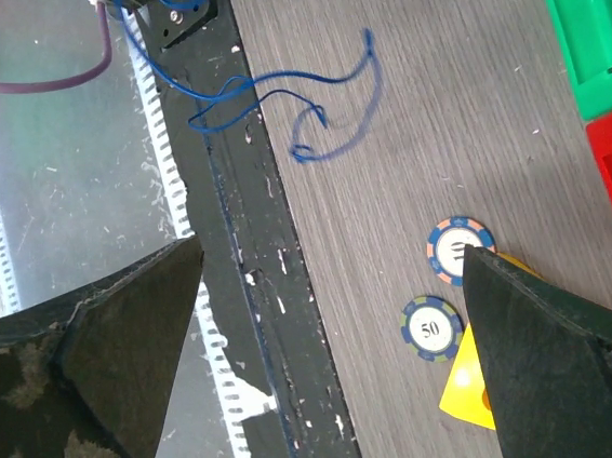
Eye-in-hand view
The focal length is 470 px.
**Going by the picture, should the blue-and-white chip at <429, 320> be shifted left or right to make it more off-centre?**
Right

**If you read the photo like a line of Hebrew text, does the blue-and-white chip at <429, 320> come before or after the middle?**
Before

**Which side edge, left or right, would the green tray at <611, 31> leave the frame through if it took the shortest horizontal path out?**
Right

